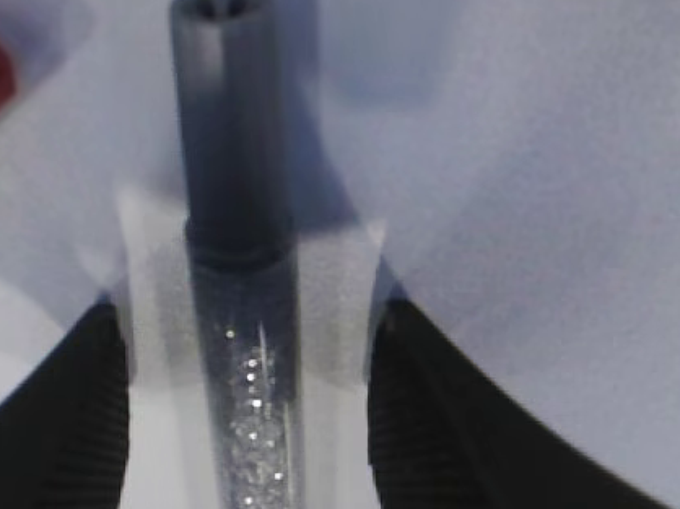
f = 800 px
Question: Find the gripper displacement, left-right and up-down in the camera view, that aligns it with the silver glitter glue pen at 241,290. [centimeters]
Answer: left by 0.1, up by 1.7

Question: Say the depth of the silver glitter glue pen at 241,290. [centimeters] Leave out the unit.
Answer: 9.9

